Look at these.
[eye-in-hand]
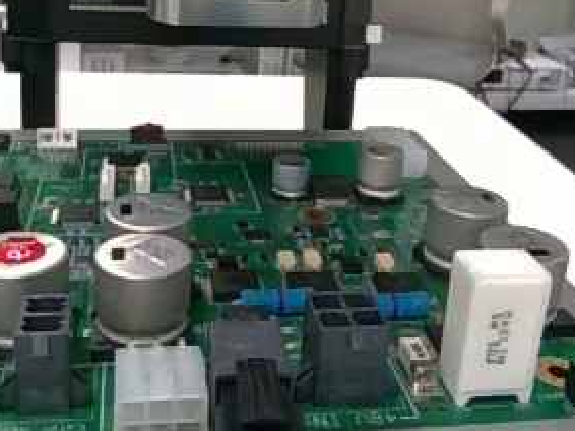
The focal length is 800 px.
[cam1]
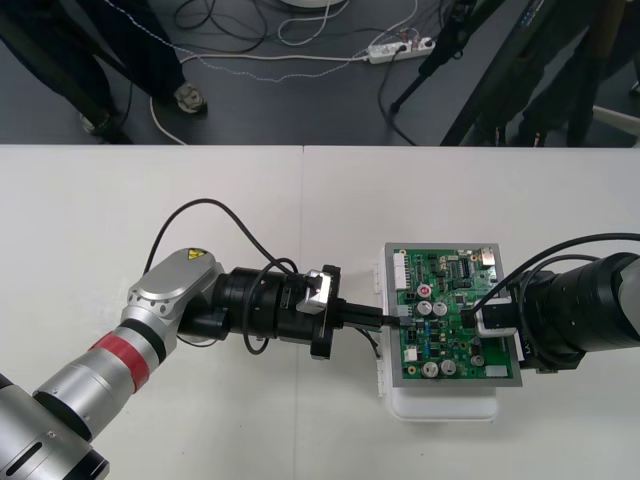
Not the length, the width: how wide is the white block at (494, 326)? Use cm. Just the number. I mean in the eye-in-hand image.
1.7

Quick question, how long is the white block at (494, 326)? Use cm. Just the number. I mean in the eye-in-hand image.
2.6

